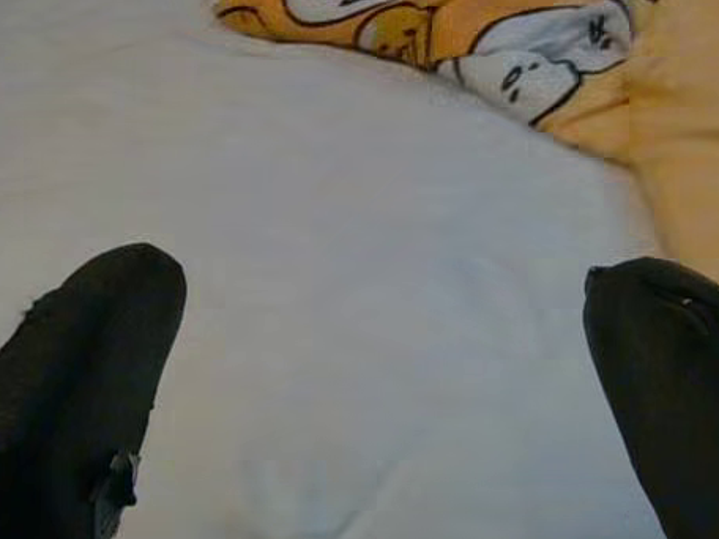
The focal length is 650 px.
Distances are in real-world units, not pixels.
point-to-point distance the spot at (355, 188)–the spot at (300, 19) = 10.4 inches
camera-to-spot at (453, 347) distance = 13.6 inches
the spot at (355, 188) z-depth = 17.8 inches
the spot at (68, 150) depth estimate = 21.7 inches
